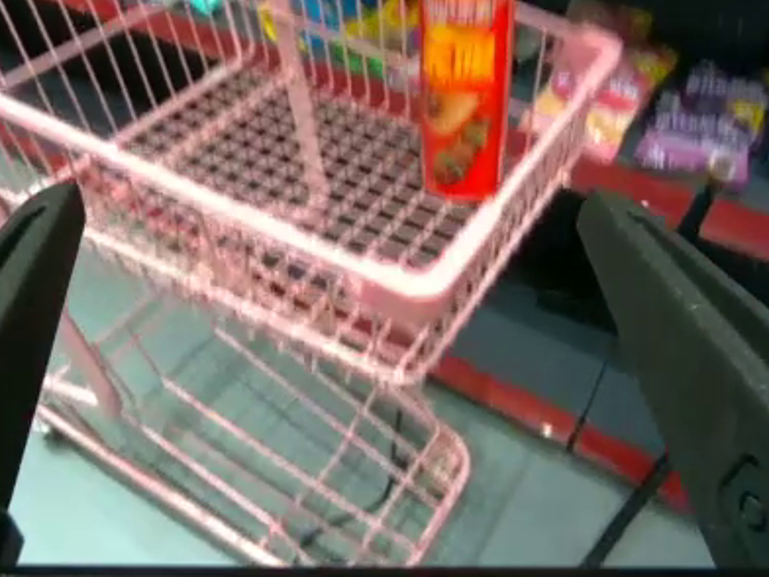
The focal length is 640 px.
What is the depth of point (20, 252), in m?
0.107
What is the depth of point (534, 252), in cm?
107.2
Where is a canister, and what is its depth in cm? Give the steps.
Location: (465, 48)
Endpoints: (420, 48), (512, 48)
Span in pixels = 512 − 420 = 92 px
True span ≈ 6.3 cm
Depth = focal length × true span / span in pixels = 640 × 6.3 / 92 = 43.8 cm
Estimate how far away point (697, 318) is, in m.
0.093
